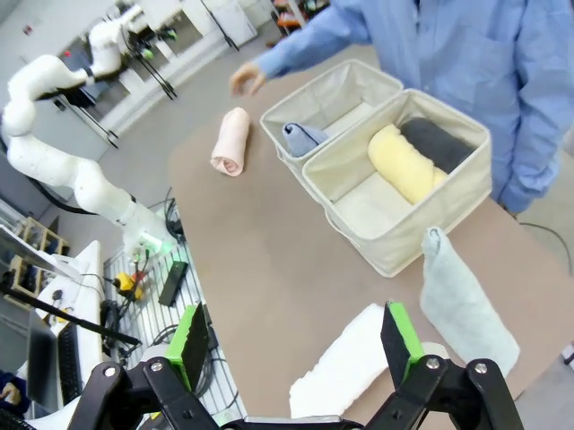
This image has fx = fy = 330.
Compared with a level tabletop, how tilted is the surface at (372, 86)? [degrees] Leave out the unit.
84
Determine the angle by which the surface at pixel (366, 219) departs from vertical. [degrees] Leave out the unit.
88
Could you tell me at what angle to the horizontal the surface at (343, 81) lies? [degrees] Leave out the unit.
86
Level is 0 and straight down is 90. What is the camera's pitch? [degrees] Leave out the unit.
47
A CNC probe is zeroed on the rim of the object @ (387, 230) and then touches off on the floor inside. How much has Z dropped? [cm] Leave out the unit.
13.6
